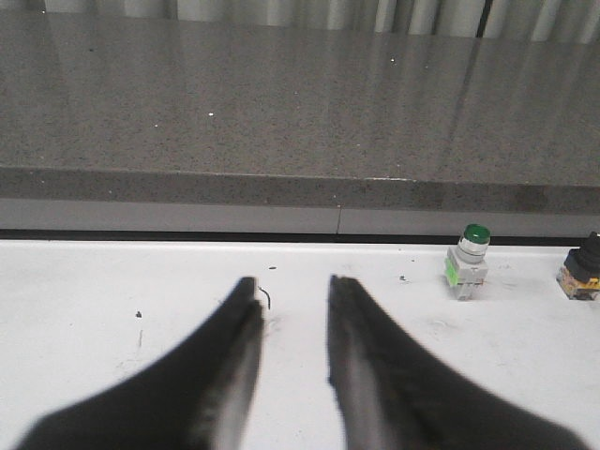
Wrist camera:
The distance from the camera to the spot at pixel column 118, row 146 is 0.520 metres.
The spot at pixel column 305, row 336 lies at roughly 0.437 metres from the camera.
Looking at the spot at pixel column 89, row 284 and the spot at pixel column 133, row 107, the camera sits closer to the spot at pixel column 89, row 284.
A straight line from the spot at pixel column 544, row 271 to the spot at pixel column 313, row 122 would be 0.332 metres long.
